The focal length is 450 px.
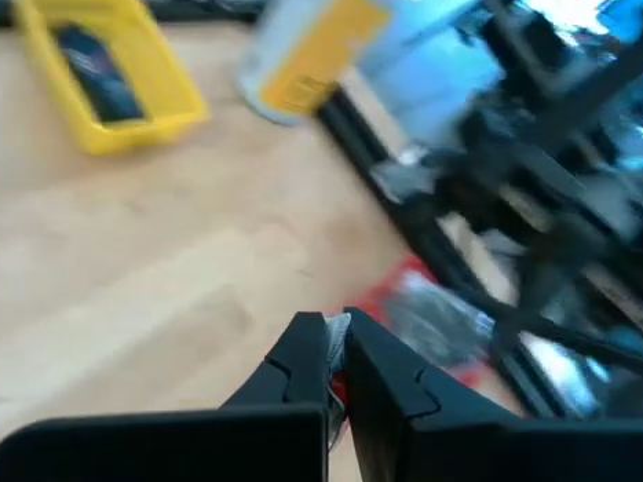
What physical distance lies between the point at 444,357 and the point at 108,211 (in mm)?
346

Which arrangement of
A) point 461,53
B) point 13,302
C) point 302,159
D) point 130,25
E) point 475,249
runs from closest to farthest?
point 13,302 < point 130,25 < point 302,159 < point 475,249 < point 461,53

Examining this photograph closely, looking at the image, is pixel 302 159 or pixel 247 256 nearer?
pixel 247 256

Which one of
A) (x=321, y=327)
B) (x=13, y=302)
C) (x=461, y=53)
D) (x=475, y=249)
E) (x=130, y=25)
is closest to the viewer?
(x=321, y=327)

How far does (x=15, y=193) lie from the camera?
1.075 feet

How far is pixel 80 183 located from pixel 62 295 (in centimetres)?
10.1

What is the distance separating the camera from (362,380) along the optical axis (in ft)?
0.265

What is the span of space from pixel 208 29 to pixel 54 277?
390 mm

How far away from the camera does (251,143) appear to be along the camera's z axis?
1.708 feet

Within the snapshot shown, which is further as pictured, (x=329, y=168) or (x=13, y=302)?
(x=329, y=168)

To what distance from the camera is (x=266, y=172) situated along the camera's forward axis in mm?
514

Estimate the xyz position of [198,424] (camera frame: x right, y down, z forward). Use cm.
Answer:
(-1.0, 1.5, 3.5)

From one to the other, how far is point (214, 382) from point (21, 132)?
0.855 ft

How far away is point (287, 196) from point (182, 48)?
0.215 m

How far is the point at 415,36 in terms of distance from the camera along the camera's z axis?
1.149 meters

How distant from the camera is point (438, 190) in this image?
598mm

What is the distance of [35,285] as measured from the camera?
1.011ft

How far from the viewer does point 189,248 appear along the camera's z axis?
0.405 meters

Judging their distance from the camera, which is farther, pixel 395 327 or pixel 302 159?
pixel 302 159

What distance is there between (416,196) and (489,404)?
57.0 centimetres

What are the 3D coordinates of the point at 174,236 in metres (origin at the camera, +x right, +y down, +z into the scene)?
(-0.135, -0.004, 0.399)

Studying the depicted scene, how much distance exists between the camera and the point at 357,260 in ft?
1.785

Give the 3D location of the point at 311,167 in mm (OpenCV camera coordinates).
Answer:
(-13, -93, 569)
